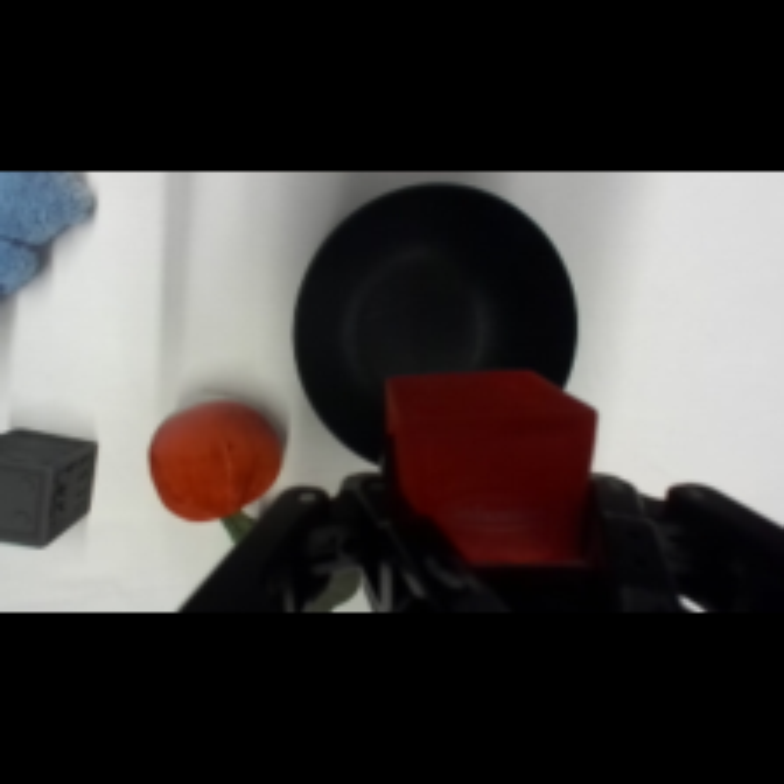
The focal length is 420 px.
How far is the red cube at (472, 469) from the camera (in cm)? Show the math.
Physical size: about 5.1 cm
Edges: (397, 469), (589, 469)
Apparent size = 589 - 397 = 192 px
Depth = focal length * physical size / apparent size = 420 * 5.1 / 192 = 11.2 cm
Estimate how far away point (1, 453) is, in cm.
26.0
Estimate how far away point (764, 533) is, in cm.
9.7
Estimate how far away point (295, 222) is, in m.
0.292
